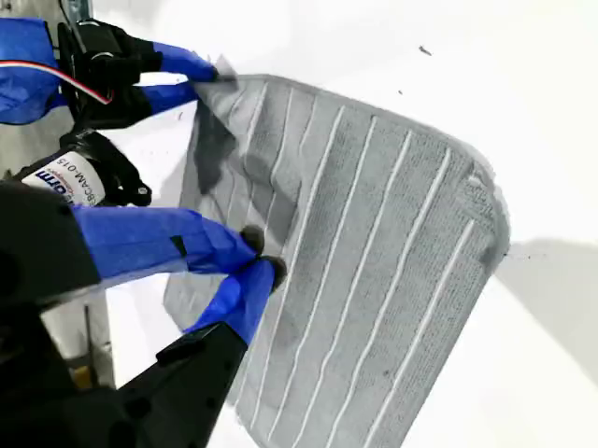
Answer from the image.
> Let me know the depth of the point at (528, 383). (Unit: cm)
19.6
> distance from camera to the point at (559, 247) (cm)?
18.3
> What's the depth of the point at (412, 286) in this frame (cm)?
24.0
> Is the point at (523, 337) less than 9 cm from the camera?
no
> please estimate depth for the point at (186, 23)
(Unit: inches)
16.3
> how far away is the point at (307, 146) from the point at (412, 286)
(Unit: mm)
121
